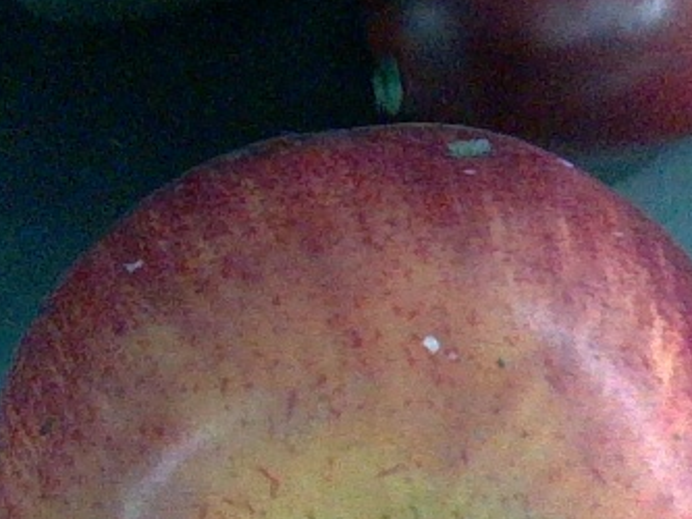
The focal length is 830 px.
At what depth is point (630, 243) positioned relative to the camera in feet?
0.223

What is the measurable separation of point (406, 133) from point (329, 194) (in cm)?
1.3

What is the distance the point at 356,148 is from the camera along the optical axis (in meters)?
0.068

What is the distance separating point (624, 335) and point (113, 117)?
13.9 cm

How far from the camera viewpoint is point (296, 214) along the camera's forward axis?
0.062m

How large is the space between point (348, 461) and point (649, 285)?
2.8cm

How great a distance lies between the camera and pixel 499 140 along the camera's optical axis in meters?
0.074

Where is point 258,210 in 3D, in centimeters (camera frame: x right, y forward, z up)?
(-0.7, 6.2, 0.4)

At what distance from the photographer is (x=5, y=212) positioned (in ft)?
0.578

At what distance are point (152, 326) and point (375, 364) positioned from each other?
16 millimetres

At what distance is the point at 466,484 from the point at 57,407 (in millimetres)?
30

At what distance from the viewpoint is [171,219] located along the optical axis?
0.212 ft

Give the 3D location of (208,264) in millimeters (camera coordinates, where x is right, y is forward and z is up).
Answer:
(-10, 61, 0)

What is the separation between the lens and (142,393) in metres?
0.058

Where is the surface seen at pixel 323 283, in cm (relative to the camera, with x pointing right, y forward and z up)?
(-0.2, 5.9, -0.2)

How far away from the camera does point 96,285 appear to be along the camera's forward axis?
6.4 cm

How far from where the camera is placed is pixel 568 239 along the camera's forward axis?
64 millimetres

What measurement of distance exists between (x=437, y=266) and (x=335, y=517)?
0.061ft

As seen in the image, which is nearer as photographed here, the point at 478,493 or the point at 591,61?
the point at 478,493

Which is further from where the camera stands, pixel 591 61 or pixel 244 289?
pixel 591 61

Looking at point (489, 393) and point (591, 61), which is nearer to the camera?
point (489, 393)
